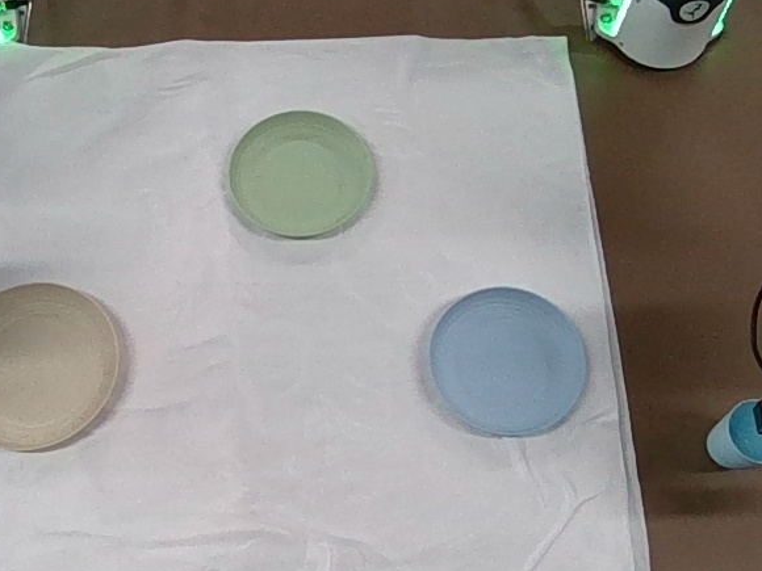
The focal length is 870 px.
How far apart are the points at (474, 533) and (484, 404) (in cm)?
16.0
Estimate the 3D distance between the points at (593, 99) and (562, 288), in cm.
30.9
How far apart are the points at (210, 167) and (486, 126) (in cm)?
40.0
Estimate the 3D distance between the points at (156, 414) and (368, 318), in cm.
30.0
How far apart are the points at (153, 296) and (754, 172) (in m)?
0.850
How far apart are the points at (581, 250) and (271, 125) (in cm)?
46.4
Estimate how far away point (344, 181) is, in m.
1.208
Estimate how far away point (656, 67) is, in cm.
126.6
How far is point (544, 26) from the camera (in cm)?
130.7
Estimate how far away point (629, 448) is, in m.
1.069
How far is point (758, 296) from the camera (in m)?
1.152
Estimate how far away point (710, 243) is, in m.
1.174
